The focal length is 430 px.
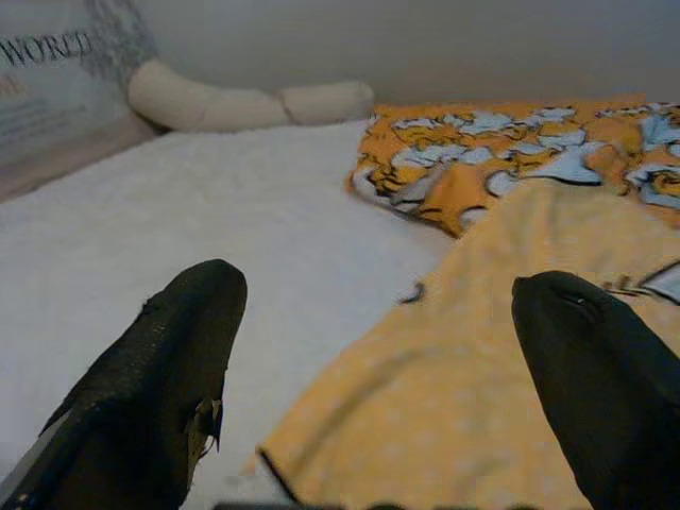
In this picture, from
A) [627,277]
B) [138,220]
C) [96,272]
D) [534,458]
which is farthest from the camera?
[138,220]

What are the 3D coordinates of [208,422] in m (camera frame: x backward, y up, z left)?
(-0.080, -0.030, 0.025)

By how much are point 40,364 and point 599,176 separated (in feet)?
2.099

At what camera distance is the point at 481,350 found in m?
0.355

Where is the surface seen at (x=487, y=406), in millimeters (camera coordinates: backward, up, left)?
(-311, -106, -102)

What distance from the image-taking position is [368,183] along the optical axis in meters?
0.696

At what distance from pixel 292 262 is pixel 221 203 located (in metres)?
0.276

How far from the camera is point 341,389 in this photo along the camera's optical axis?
334 mm

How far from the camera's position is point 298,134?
1.140m

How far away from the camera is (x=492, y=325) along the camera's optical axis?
377mm

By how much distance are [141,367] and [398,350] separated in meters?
0.314

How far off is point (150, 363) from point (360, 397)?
11.24 inches

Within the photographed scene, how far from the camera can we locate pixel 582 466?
7.6cm

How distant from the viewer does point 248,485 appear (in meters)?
0.305

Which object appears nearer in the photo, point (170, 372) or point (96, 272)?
point (170, 372)

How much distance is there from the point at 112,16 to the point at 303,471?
143.6 cm

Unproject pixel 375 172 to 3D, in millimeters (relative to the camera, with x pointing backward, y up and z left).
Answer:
(-697, 136, -52)

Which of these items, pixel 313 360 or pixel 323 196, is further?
pixel 323 196

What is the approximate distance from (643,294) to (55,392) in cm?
52.4

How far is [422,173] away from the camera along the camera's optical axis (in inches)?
25.76

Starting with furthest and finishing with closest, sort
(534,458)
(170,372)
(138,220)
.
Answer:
(138,220) > (534,458) > (170,372)

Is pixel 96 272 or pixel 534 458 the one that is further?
pixel 96 272

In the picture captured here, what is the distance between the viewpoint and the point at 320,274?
52.8 cm
